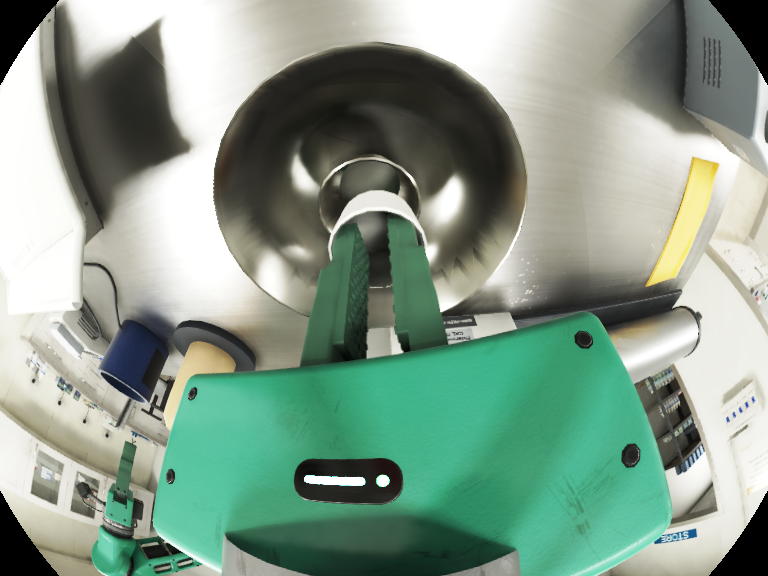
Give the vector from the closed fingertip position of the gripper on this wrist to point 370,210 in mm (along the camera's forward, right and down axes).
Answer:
(-36, -2, 5)

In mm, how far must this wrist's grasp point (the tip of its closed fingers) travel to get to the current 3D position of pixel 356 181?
68

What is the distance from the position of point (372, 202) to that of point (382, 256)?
43mm

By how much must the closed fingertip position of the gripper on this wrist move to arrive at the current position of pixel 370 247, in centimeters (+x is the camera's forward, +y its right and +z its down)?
(0.6, -0.4, 1.4)

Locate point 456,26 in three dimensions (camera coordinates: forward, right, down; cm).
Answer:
(11.1, 5.0, -18.1)

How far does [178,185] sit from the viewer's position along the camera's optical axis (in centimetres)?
17.8

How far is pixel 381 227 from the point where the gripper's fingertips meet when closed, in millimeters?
6

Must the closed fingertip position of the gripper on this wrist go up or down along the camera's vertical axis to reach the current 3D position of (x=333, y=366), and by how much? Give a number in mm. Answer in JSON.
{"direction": "down", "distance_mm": 53}

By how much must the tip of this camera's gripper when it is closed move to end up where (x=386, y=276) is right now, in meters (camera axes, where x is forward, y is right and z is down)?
(-0.004, 0.005, 0.031)

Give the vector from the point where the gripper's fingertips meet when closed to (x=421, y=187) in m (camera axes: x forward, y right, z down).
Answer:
(0.057, 0.034, -0.044)

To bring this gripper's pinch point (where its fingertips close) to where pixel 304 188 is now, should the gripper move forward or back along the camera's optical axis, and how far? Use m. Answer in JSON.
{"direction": "forward", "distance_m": 0.052}

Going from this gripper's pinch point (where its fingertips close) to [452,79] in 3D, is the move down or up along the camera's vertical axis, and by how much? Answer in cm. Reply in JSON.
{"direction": "up", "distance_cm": 7.1}

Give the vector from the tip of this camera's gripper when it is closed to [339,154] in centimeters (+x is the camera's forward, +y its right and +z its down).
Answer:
(3.5, -3.0, -6.3)

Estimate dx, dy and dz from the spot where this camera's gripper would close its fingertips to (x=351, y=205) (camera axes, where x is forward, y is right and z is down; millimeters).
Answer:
(-23, -12, -2)

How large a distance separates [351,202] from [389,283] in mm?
45

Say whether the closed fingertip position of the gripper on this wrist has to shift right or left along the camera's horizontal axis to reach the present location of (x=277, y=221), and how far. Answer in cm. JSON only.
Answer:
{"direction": "left", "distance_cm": 8.2}

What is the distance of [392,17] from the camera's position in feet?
0.35

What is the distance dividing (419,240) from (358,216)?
35mm

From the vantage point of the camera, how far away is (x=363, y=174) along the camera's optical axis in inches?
7.32

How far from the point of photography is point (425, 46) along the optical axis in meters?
0.12
